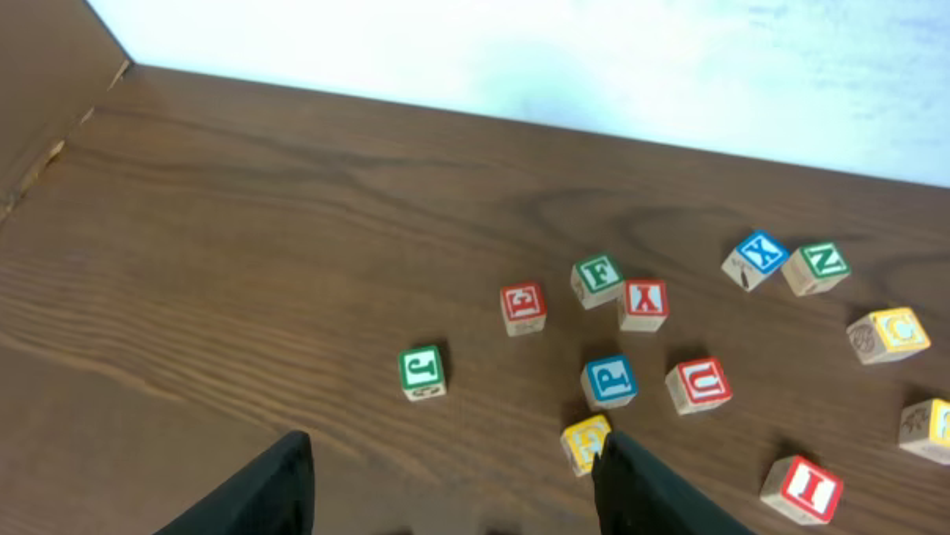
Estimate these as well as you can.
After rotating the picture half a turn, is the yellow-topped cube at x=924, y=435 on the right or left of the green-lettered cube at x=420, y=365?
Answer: Left
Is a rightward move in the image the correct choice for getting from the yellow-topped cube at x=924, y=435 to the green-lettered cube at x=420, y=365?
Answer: No
